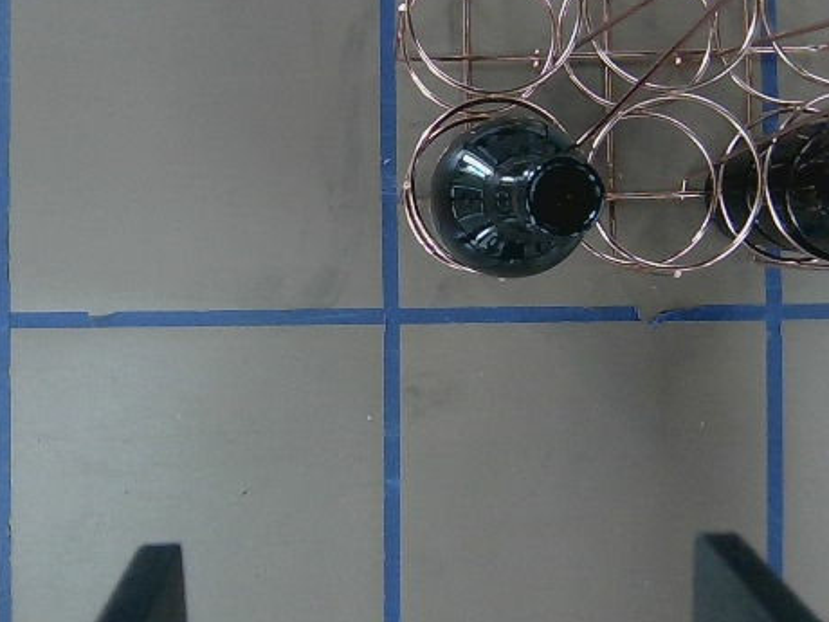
- Is it a move to the right to line the TCP up with the bottle at (518, 195)? True or false?
- True.
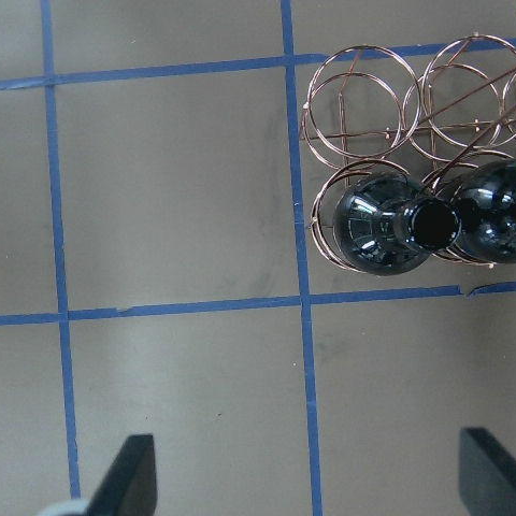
- Is it a move to the right to line the TCP up with the bottle at (389, 226)? True or false?
- True.
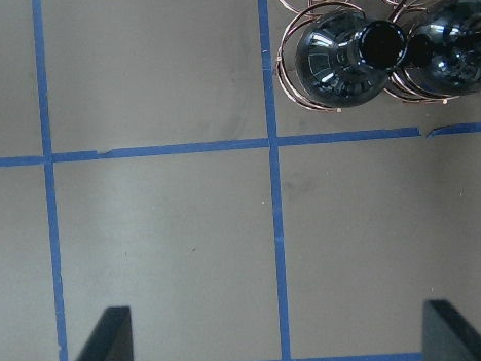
- Is it a move to the right to line the TCP up with the bottle at (464, 40)? True or false?
- True.
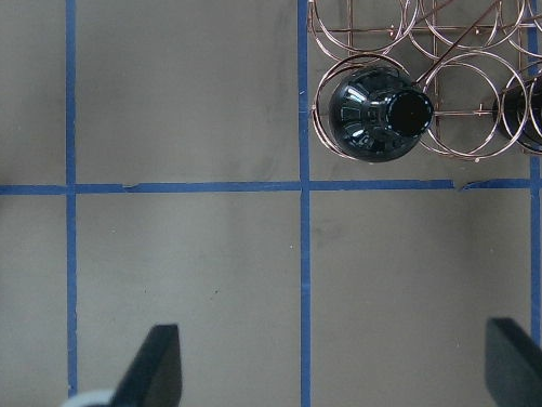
- Is it a move to the right to line the TCP up with the bottle at (380, 114)? True or false?
- True.
